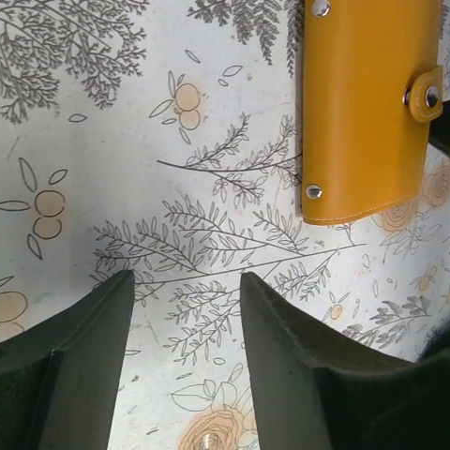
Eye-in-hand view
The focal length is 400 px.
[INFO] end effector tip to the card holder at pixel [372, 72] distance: 11.5 cm
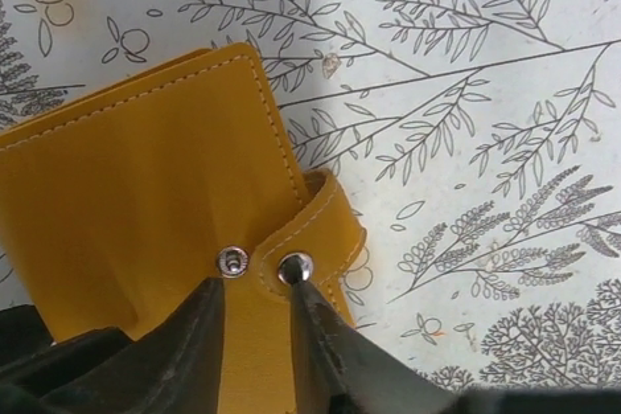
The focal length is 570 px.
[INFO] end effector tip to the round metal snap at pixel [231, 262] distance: 1.0 cm
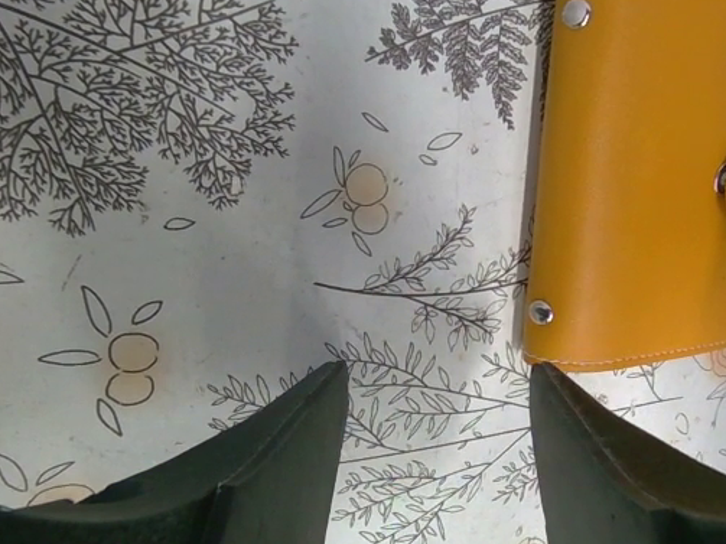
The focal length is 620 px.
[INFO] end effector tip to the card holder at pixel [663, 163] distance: 7.8 cm
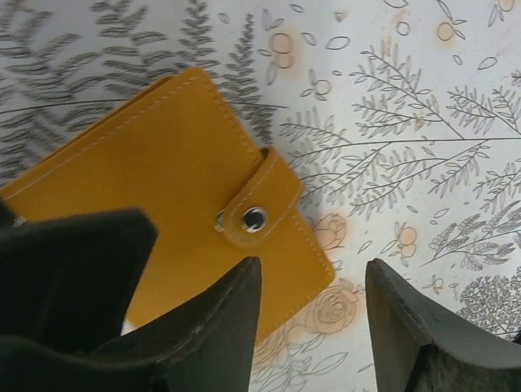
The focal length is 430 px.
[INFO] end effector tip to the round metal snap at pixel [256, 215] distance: 3.1 cm
